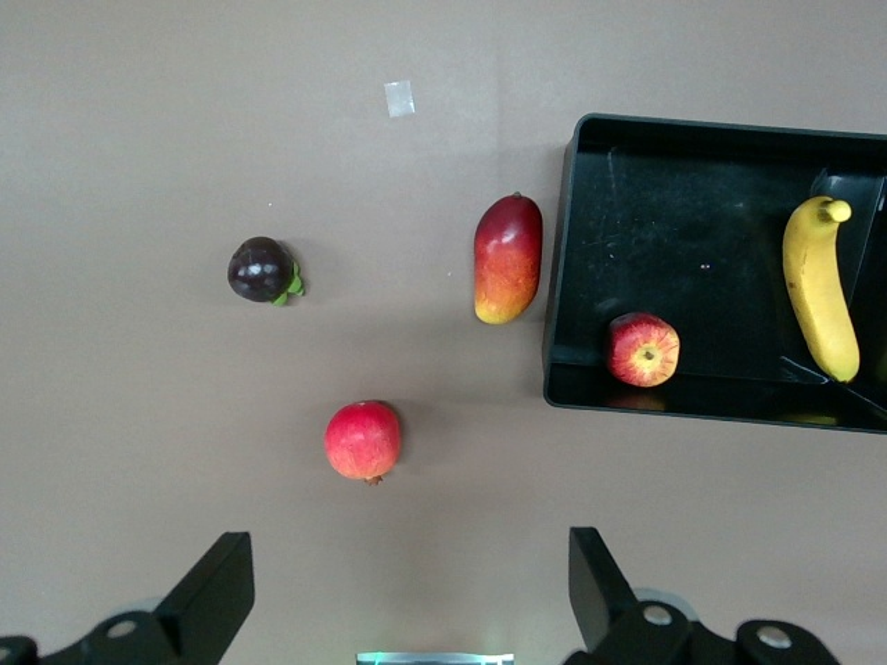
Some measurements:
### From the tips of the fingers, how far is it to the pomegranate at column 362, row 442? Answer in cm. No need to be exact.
roughly 37 centimeters

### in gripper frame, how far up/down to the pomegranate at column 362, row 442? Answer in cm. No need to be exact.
7 centimeters down

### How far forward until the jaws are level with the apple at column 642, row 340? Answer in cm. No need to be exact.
roughly 33 centimeters

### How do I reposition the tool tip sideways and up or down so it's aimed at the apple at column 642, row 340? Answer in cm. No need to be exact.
19 centimeters right, then 3 centimeters up

